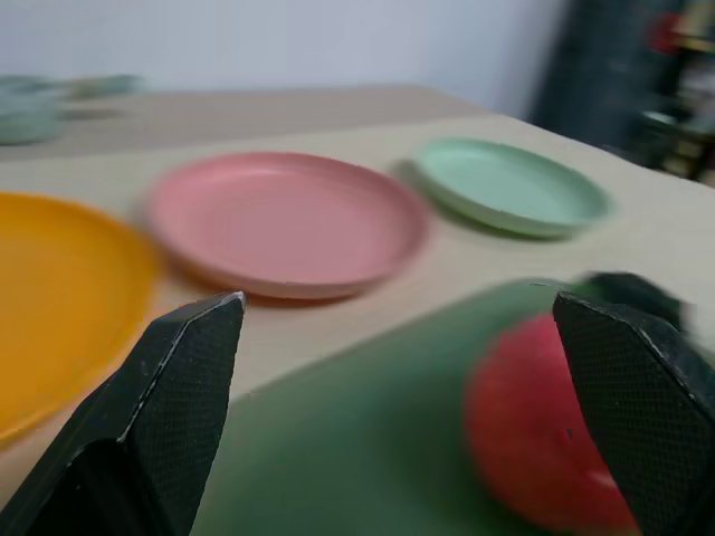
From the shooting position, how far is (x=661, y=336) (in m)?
0.071

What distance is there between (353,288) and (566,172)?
336mm

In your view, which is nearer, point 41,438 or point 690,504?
point 690,504

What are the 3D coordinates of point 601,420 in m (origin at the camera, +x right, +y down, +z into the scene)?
(0.047, 0.029, 0.083)

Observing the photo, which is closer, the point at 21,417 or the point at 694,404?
the point at 694,404

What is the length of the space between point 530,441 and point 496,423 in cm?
1.2

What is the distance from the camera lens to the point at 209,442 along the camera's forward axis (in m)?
0.080

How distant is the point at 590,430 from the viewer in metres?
0.087

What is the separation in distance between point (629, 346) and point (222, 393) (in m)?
0.075

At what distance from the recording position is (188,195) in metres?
0.327

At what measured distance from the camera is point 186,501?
2.73 inches

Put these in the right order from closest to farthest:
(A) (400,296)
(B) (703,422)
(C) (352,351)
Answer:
(B) (703,422) < (C) (352,351) < (A) (400,296)

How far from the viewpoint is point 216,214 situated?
0.318 meters

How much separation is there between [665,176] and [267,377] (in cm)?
64.2

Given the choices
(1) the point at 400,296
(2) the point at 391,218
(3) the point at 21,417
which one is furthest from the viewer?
(2) the point at 391,218

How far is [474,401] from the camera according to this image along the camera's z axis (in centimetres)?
15.4

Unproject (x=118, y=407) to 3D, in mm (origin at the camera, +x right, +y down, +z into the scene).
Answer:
(-33, 19, 60)

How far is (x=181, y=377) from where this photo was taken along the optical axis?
70 mm

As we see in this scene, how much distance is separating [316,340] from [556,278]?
194mm

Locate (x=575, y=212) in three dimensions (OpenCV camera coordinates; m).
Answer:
(0.212, -0.055, 0.424)

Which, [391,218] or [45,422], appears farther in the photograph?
[391,218]

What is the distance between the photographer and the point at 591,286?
0.736ft

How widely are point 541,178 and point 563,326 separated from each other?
0.433 m
